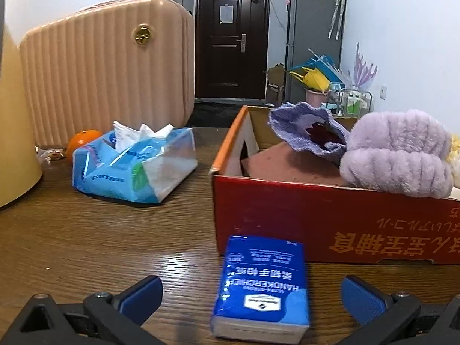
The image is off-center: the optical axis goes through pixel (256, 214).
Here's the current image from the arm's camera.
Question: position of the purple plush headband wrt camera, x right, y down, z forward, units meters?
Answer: (0.093, -0.036, 0.163)

